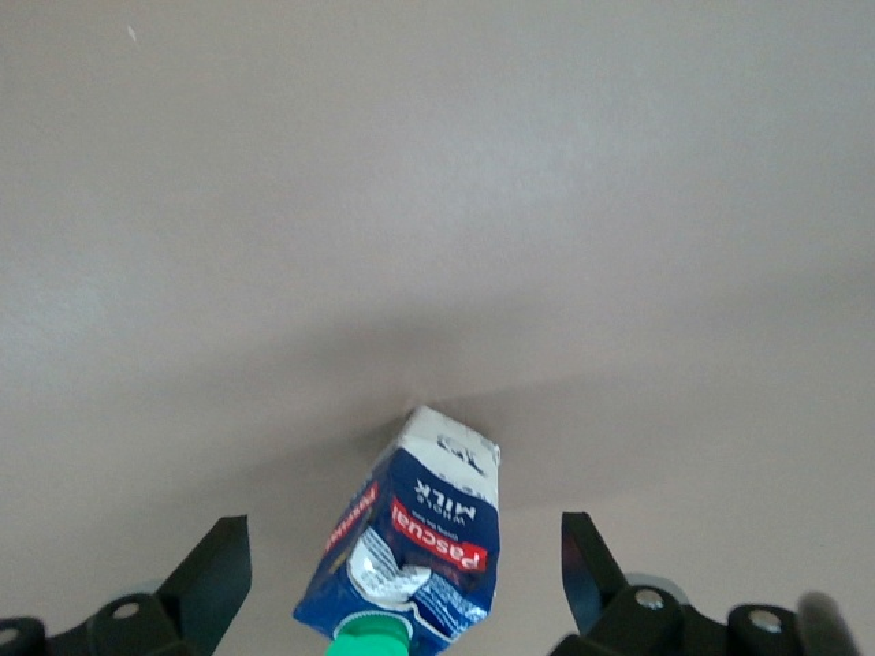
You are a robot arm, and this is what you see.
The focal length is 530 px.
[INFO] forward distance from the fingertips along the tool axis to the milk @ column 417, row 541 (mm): 76
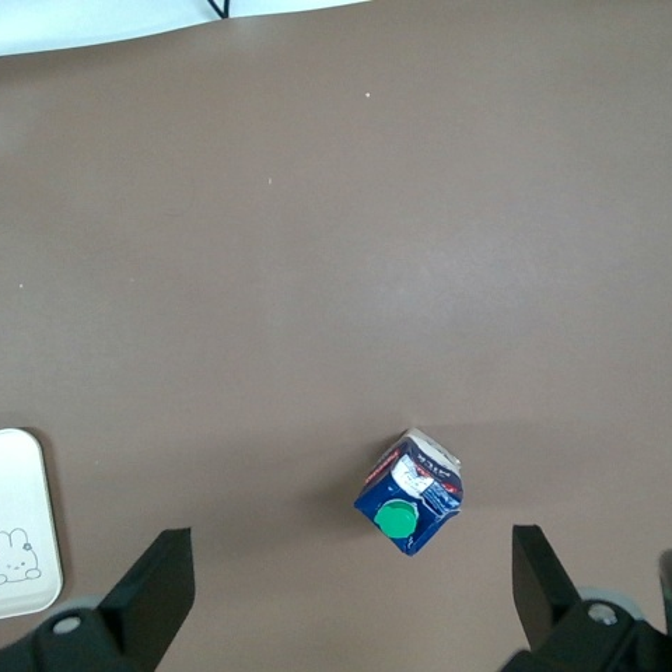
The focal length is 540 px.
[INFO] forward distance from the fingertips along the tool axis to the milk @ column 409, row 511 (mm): 273
